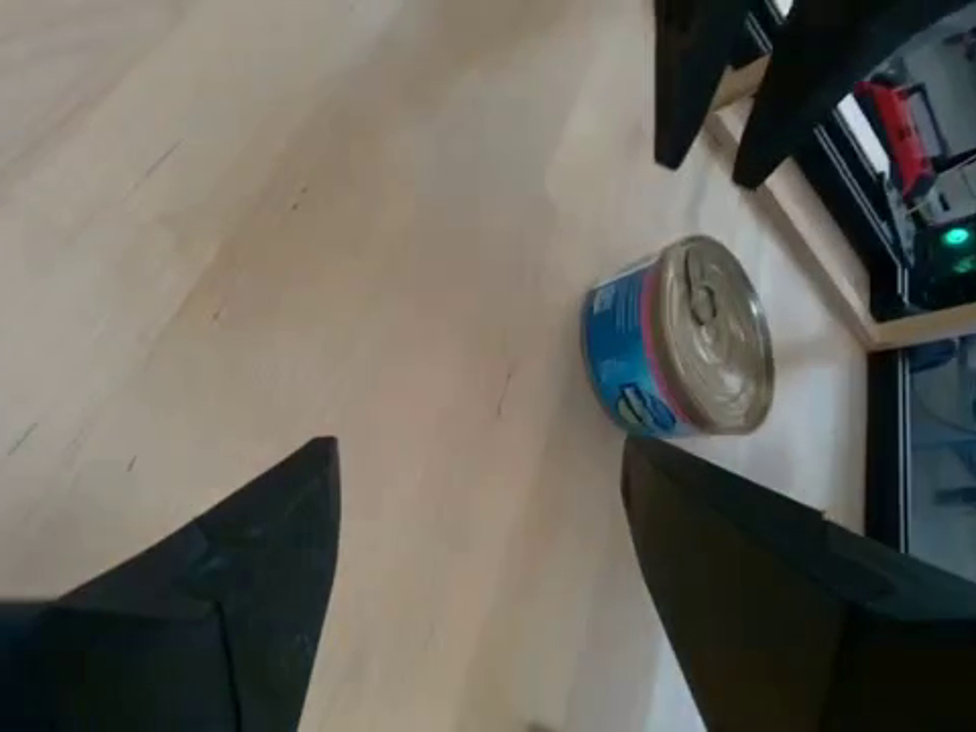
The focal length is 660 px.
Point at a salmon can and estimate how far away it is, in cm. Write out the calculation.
Location: (674, 324)
Edge pixels: (655, 256), (698, 432)
Span in the image = sqrt((698 - 655)^2 + (432 - 256)^2) = 181 px
True span ≈ 7.2 cm
Distance = focal length * true span / span in the image = 660 * 7.2 / 181 = 26.3 cm
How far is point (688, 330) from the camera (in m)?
0.26
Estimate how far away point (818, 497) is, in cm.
39.9
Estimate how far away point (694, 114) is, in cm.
20.2
